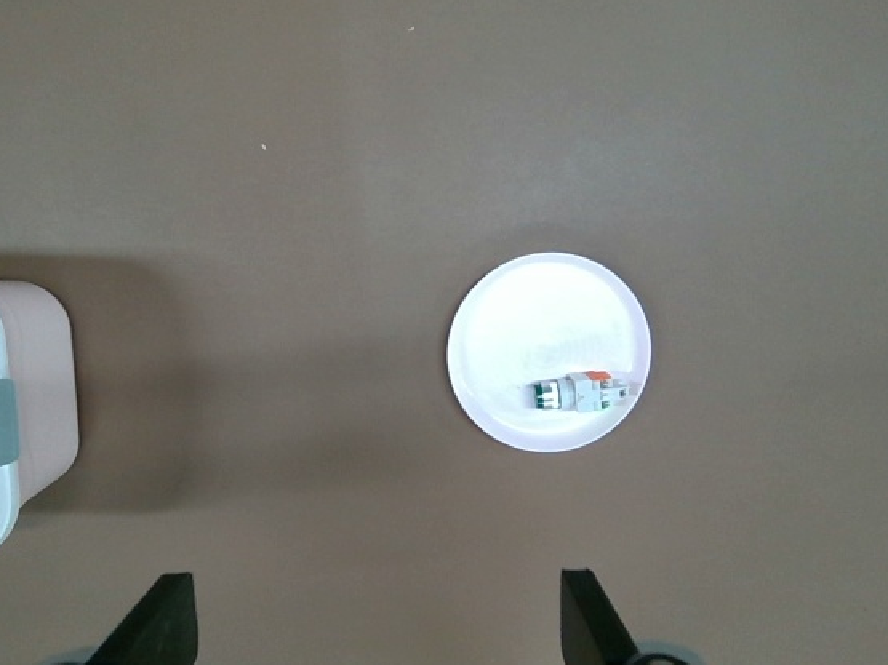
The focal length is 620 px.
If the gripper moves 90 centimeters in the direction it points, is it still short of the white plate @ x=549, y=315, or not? No.
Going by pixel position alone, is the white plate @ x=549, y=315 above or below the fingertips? Above.
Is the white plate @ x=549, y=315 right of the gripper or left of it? Right.
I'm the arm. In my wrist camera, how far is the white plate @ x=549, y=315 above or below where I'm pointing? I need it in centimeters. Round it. Up: 5 centimeters.
